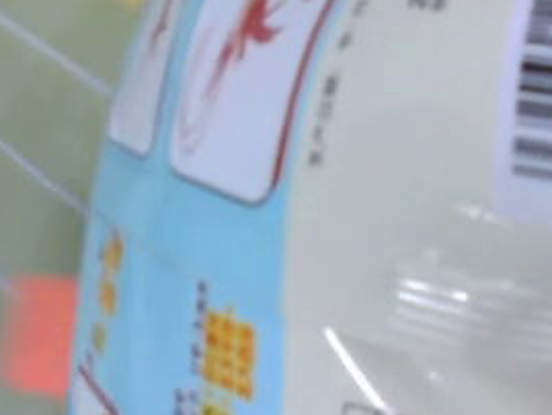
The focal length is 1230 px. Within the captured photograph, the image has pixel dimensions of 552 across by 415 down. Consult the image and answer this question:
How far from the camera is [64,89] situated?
44.1 cm

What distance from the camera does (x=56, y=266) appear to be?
1.420ft

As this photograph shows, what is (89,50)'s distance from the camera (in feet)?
1.432

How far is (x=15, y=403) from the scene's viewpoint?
43.3 centimetres

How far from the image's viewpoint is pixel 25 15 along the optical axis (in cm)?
45.3

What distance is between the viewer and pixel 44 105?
444 millimetres

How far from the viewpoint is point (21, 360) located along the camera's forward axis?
0.433 metres
